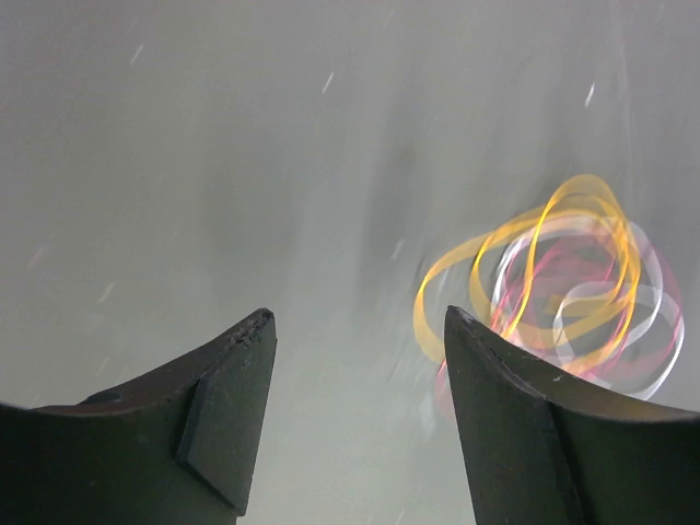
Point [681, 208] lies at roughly 12 in from the camera.
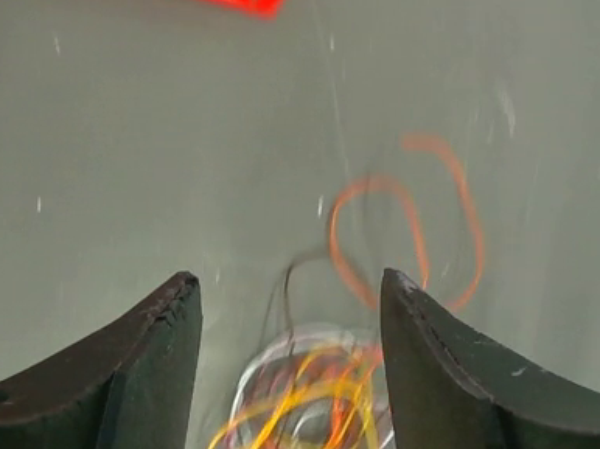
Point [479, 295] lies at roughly 18 in from the camera.
